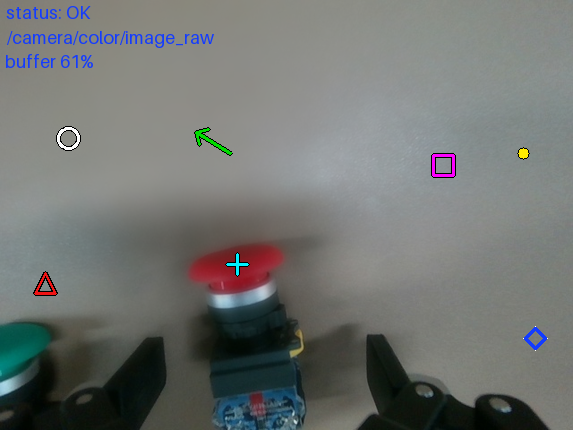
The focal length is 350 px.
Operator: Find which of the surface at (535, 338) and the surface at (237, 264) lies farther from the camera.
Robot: The surface at (535, 338)
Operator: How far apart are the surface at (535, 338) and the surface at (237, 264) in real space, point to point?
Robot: 149 mm
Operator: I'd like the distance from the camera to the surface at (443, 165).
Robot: 163 mm
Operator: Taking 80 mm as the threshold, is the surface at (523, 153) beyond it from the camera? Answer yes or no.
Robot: Yes
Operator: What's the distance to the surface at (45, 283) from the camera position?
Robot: 163 mm
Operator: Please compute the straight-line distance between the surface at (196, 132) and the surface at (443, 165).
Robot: 117 mm
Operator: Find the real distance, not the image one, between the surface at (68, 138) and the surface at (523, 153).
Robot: 214 mm
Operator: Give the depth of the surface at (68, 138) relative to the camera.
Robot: 160 mm
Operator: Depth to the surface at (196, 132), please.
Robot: 160 mm
